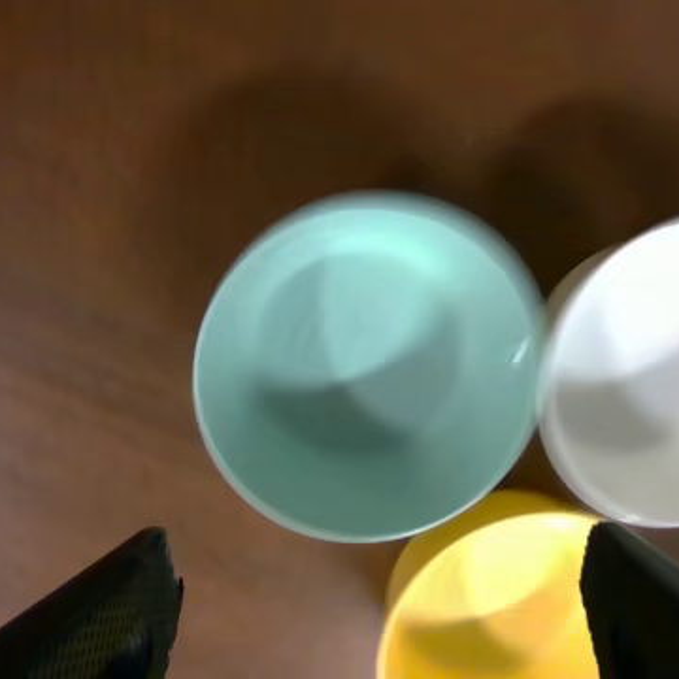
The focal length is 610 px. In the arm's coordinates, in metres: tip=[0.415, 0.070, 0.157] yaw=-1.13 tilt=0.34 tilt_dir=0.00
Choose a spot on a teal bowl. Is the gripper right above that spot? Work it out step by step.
Teal bowl: pixel (366, 368)
Spot straight below the gripper: (327, 361)
Offset right in the image ≈ 0.017 m
Offset up in the image ≈ -0.002 m
Image right, in the arm's axes = (cos(yaw), sin(yaw)) = (cos(-1.13), sin(-1.13)) = (0.427, -0.904)
Image up, in the arm's axes = (-sin(yaw), cos(yaw)) = (0.904, 0.427)
Move = offset right × image right + offset up × image up = 0.017 × (0.427, -0.904) + (-0.002) × (0.904, 0.427) = (0.005, -0.016) m
Target = tip + move = (0.415, 0.070) + (0.005, -0.016) = (0.420, 0.054) m
Length of the move = √(0.005² + (-0.016)²) = 0.017 m
Lined up (within 0.02 m)? 0.017 < 0.02, so yes
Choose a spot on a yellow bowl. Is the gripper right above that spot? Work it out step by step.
Yellow bowl: pixel (487, 615)
Spot straight below the gripper: (327, 361)
Offset right in the image ≈ 0.075 m
Offset up in the image ≈ -0.125 m
Image right, in the arm's axes = (cos(yaw), sin(yaw)) = (cos(-1.13), sin(-1.13)) = (0.427, -0.904)
Image up, in the arm's axes = (-sin(yaw), cos(yaw)) = (0.904, 0.427)
Move = offset right × image right + offset up × image up = 0.075 × (0.427, -0.904) + (-0.125) × (0.904, 0.427) = (-0.081, -0.121) m
Target = tip + move = (0.415, 0.070) + (-0.081, -0.121) = (0.334, -0.051) m
Length of the move = √((-0.081)² + (-0.121)²) = 0.146 m
Lined up (within 0.02 m)? 0.146 ≥ 0.02, so no
